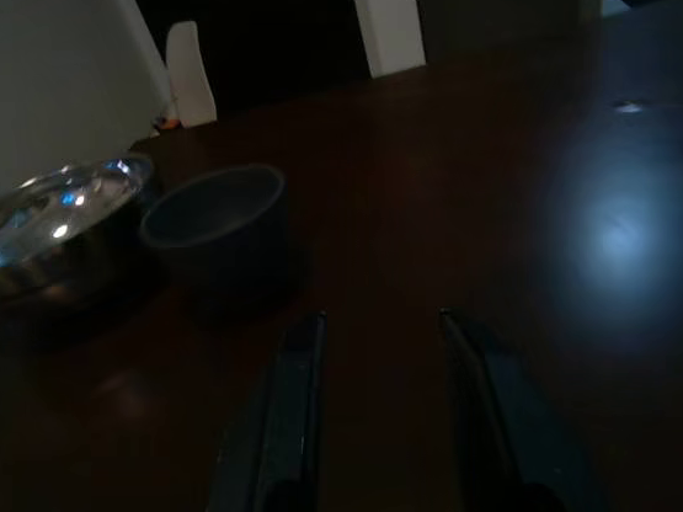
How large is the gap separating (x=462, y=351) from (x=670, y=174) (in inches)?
11.03

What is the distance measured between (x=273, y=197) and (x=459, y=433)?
22.3 cm

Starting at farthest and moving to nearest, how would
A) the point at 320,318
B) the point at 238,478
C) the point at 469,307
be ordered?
1. the point at 469,307
2. the point at 320,318
3. the point at 238,478

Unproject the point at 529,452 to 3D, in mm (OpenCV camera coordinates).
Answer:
(26, 27, 68)

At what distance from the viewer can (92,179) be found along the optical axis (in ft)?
1.302

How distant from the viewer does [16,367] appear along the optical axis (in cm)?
32.2

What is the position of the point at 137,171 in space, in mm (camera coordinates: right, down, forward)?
(-159, -65, 379)

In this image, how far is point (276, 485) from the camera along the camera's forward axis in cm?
6.3

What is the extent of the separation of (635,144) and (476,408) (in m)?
0.330

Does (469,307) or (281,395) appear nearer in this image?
(281,395)

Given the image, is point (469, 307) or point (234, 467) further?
point (469, 307)

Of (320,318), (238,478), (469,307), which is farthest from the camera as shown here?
(469,307)

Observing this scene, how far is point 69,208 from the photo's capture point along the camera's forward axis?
1.265ft

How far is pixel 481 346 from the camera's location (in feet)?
0.288

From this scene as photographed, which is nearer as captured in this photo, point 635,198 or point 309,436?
point 309,436

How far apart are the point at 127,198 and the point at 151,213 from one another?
0.032 m

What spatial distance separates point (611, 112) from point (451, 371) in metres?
0.371

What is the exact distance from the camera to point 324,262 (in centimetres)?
31.5

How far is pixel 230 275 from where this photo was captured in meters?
0.281

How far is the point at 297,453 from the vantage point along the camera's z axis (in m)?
0.066

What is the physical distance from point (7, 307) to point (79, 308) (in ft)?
0.137

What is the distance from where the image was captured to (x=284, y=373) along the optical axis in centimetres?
8.1

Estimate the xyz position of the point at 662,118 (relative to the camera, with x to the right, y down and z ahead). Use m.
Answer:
(0.229, -0.098, 0.358)
